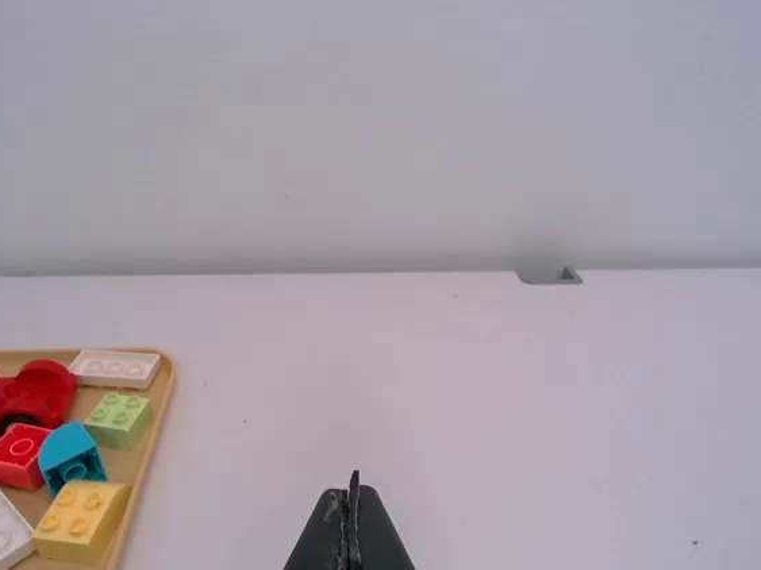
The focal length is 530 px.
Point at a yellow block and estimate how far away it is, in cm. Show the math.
Position in the image: (75, 531)
Opposite edges: (52, 503), (110, 535)
Size in pixels = √((110 - 52)² + (535 - 503)²) = 66 px
Physical size ≈ 3.7 cm
Depth = focal length × physical size / size in pixels = 530 × 3.7 / 66 = 29.7 cm
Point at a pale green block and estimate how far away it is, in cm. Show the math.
Position in the image: (119, 422)
Opposite edges: (100, 403), (141, 434)
Size in pixels = √((141 - 100)² + (434 - 403)²) = 51 px
Physical size ≈ 3.6 cm
Depth = focal length × physical size / size in pixels = 530 × 3.6 / 51 = 37.4 cm
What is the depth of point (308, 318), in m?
0.492
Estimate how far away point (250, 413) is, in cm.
38.4
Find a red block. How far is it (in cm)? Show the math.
Position in the image: (11, 459)
Opposite edges: (10, 485), (19, 423)
Size in pixels = √((19 - 10)² + (485 - 423)²) = 63 px
Physical size ≈ 3.8 cm
Depth = focal length × physical size / size in pixels = 530 × 3.8 / 63 = 32.0 cm
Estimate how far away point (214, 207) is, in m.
0.550
